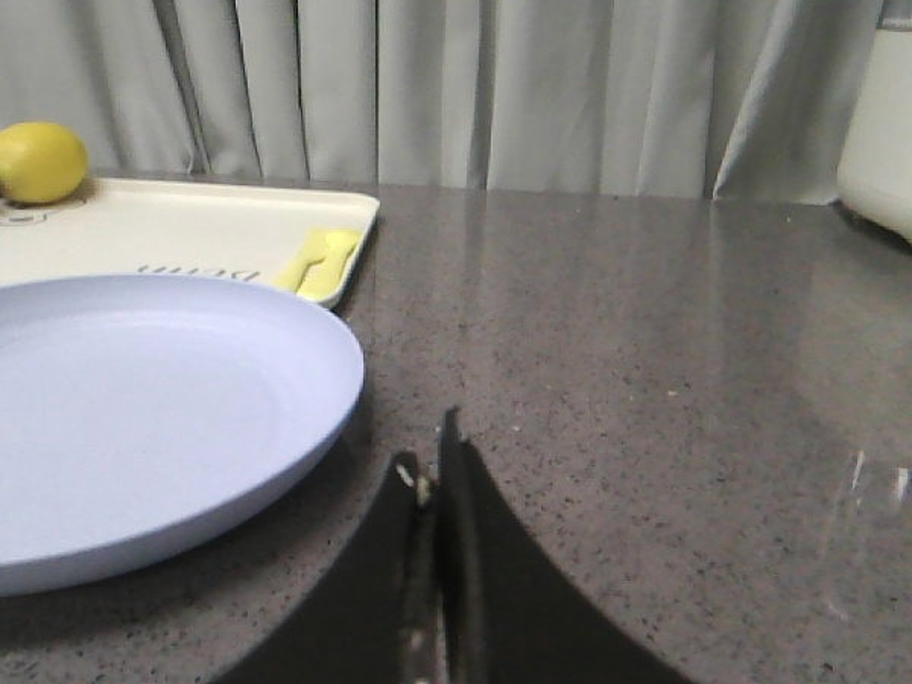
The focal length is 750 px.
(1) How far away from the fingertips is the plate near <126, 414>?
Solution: roughly 0.244 meters
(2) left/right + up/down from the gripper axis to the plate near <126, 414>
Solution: left by 0.130 meters; down by 0.087 meters
